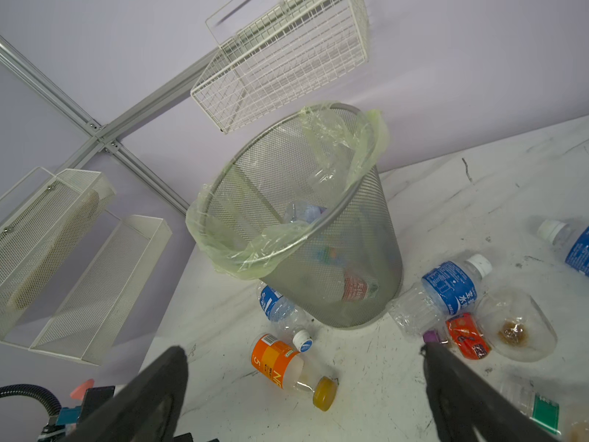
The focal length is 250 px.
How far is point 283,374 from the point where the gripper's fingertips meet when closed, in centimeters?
36.3

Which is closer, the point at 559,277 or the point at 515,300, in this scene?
the point at 515,300

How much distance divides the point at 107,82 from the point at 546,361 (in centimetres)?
94.2

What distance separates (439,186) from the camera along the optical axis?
1.711 ft

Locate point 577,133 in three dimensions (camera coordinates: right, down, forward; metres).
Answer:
(0.517, -0.149, 0.433)

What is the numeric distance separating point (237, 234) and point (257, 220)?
6.7 cm

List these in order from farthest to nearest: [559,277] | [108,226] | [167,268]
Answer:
[167,268] → [108,226] → [559,277]

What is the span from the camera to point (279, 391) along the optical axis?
1.491 ft

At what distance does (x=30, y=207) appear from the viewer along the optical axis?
0.568 meters

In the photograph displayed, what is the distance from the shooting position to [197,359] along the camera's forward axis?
59.3 cm

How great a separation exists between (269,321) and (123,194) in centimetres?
58.6

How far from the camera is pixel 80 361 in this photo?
509mm

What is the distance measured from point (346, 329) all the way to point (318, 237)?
27.1 cm

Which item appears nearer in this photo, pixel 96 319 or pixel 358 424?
pixel 358 424

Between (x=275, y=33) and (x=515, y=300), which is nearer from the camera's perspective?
(x=515, y=300)

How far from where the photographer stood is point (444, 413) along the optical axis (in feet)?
0.268

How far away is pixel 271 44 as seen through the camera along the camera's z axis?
1.453 feet

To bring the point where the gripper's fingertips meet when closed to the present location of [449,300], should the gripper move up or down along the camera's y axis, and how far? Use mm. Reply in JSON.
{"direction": "down", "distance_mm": 57}

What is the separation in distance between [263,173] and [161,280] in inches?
22.24

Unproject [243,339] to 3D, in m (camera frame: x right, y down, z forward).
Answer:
(-0.112, 0.243, 0.559)

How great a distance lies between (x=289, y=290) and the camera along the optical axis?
1.076 ft

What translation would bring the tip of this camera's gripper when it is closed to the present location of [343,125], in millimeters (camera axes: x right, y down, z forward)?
(69, -177, 258)

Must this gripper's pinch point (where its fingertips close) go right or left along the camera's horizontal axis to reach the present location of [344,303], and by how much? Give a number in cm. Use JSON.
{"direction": "right", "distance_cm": 7.1}

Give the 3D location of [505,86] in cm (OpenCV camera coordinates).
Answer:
(40.2, -24.1, 45.3)

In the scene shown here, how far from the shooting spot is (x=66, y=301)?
0.593 meters

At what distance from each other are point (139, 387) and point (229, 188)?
1.203ft

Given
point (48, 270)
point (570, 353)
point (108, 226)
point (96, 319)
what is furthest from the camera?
point (108, 226)
